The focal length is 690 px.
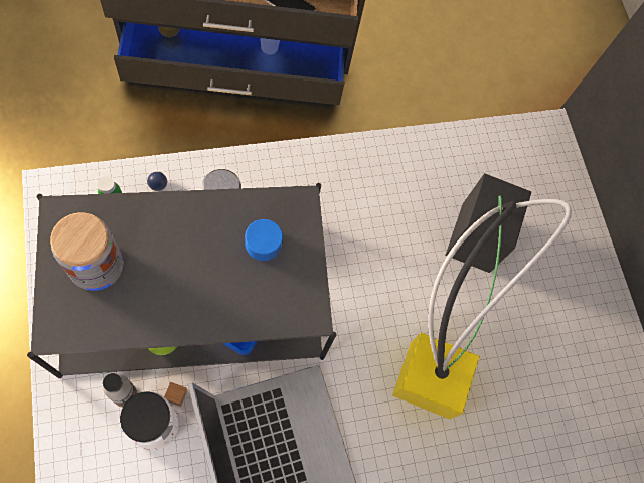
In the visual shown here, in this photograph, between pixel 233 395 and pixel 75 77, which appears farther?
pixel 75 77

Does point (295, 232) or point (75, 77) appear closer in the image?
point (295, 232)

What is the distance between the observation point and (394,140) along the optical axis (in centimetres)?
149.8

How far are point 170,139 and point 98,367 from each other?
1.035m

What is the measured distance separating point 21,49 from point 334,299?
1.472 meters

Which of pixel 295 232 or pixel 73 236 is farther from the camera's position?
pixel 295 232

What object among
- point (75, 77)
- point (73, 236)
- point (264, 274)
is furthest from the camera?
point (75, 77)

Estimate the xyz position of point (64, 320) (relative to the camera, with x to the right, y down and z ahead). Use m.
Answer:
(-0.410, 0.126, 1.103)

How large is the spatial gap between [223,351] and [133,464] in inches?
9.78

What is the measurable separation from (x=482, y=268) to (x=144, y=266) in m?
0.668

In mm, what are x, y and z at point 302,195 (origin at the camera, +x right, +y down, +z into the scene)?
(-35, -81, 1224)

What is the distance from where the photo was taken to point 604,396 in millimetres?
1340

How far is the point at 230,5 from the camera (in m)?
1.843

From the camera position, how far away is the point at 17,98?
212.8 centimetres

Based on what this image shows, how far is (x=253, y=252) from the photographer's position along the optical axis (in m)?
1.147

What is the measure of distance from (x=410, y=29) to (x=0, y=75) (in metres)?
1.336

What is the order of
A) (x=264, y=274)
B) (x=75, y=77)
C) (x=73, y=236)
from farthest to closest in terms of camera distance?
1. (x=75, y=77)
2. (x=264, y=274)
3. (x=73, y=236)

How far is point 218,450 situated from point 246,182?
55.1cm

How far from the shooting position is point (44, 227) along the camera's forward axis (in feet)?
3.788

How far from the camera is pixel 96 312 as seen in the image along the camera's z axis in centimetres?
111.3

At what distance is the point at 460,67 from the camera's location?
7.674 ft

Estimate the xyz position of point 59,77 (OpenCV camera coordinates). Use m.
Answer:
(-0.821, -0.512, 2.168)

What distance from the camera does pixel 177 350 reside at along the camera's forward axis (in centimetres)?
127.8
